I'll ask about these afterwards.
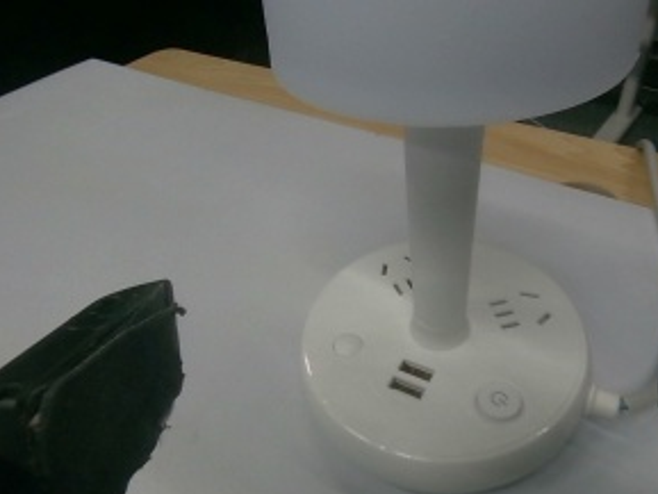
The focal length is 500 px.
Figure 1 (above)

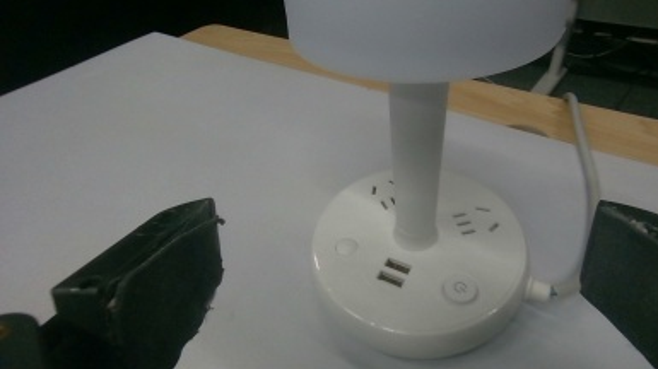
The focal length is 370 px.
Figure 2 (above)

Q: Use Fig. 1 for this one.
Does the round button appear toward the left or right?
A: right
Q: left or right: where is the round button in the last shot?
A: right
